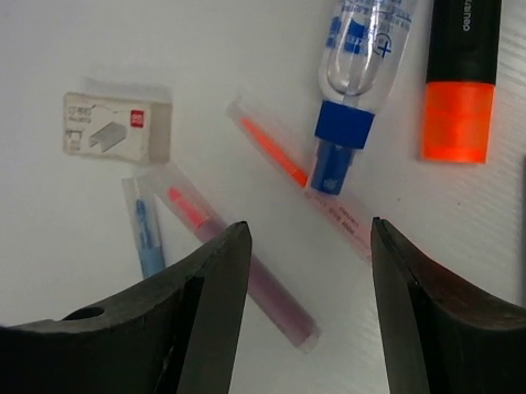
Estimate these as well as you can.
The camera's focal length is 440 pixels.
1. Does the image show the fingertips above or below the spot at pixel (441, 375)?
Above.
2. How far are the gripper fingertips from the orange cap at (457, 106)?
Around 77mm.
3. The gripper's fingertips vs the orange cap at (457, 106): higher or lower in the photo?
Lower.
